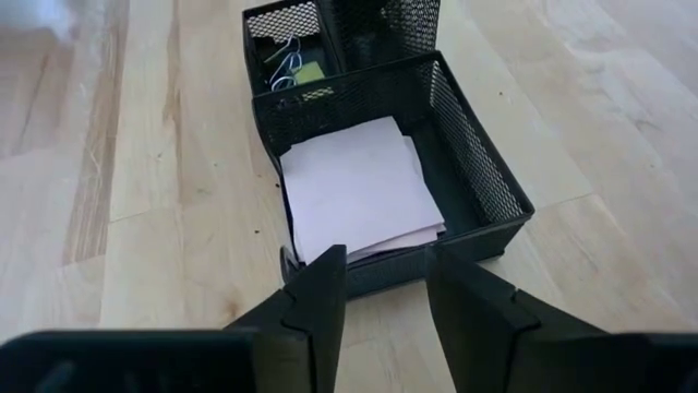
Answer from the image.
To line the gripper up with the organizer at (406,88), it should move 22 millimetres to the right and 42 millimetres up.
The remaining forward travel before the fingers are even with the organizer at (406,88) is 122 millimetres.
